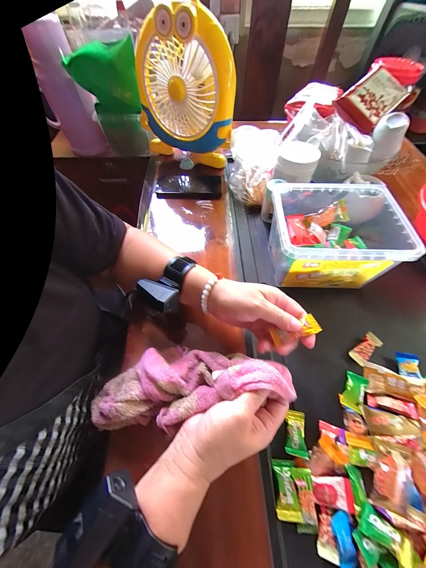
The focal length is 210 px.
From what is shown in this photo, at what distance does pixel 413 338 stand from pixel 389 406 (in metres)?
0.14

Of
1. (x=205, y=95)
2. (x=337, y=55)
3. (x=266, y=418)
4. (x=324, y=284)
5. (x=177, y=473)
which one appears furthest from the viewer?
(x=337, y=55)

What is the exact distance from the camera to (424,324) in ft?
1.22

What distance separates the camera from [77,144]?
0.71 m

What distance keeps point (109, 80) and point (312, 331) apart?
736 mm

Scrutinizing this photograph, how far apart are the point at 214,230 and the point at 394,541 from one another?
0.49 m

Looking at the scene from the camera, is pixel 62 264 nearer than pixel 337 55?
Yes

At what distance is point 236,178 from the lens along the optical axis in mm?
535

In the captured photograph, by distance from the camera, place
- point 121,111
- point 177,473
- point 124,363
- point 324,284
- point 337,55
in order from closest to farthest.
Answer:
point 177,473
point 124,363
point 324,284
point 121,111
point 337,55

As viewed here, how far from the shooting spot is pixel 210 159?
59.2 centimetres

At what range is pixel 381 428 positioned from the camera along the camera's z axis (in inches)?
10.86

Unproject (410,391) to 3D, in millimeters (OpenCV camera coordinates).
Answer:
(271, 147, 295)

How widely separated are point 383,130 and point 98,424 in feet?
2.33

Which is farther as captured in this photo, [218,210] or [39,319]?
[218,210]

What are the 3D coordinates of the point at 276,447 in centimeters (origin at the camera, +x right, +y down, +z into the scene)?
(8.1, 20.7, 27.2)

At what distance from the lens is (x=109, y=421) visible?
25.0 cm

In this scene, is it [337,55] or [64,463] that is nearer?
[64,463]

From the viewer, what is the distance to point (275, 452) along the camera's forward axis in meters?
0.27

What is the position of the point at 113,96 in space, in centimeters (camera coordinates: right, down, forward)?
(-26.1, -48.9, 56.1)

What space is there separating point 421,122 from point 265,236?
4.477 ft

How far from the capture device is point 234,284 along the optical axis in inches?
11.26

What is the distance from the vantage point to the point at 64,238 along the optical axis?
0.768ft

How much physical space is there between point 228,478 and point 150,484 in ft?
0.30
